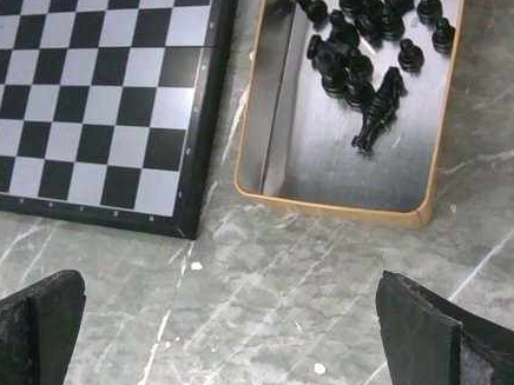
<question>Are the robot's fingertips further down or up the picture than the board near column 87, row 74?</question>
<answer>Down.</answer>
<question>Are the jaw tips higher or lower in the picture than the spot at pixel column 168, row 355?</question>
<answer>Higher.</answer>
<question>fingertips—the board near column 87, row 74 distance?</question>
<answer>Approximately 323 millimetres.</answer>
